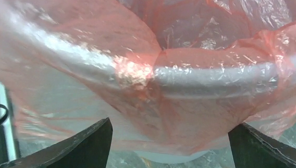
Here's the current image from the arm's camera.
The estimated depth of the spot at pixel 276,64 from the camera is 82 millimetres.
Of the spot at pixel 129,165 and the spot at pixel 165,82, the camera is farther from the spot at pixel 129,165.
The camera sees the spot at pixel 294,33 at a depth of 92 millimetres.
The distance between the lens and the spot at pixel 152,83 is 83 millimetres.
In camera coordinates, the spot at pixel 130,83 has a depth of 84 millimetres.
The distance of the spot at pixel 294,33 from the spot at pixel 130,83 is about 73 millimetres.
